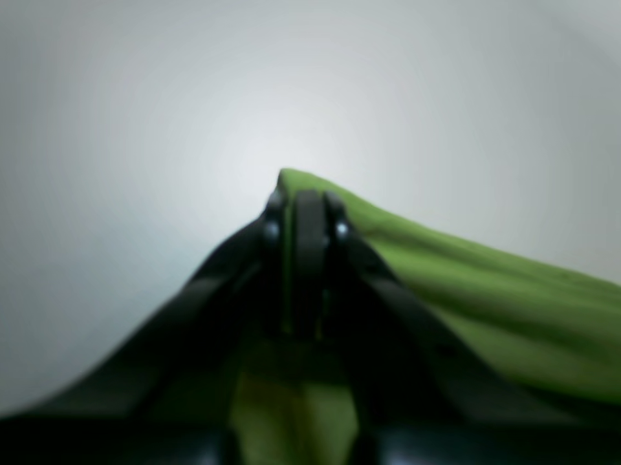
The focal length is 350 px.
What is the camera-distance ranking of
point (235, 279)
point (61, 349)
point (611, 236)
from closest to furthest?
point (235, 279), point (61, 349), point (611, 236)

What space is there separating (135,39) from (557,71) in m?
0.238

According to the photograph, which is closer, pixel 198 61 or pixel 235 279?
pixel 235 279

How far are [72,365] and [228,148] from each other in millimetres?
115

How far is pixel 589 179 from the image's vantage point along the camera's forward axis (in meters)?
0.199

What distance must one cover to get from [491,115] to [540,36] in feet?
0.233

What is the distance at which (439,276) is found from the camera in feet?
0.525

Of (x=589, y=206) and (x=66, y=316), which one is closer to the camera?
(x=66, y=316)

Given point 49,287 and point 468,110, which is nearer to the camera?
point 49,287

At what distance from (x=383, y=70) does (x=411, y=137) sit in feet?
0.137

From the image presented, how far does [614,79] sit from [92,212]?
0.302m

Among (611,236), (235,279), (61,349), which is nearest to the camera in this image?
(235,279)

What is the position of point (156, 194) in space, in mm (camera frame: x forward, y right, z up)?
(158, -71, 18)

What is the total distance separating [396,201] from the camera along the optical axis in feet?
0.584

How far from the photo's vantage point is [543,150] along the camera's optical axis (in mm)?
199

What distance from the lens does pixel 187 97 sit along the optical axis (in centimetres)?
17.2

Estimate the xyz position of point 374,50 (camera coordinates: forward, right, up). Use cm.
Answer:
(19.7, 3.5, 10.1)

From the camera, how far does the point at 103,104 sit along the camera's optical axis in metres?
0.163

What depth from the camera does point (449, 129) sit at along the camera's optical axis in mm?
192

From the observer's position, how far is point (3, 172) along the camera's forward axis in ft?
0.485

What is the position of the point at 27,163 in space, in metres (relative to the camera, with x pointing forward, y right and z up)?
(0.151, -0.127, 0.031)

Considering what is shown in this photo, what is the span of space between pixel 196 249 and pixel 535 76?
0.703ft

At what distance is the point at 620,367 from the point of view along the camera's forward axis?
0.160 m
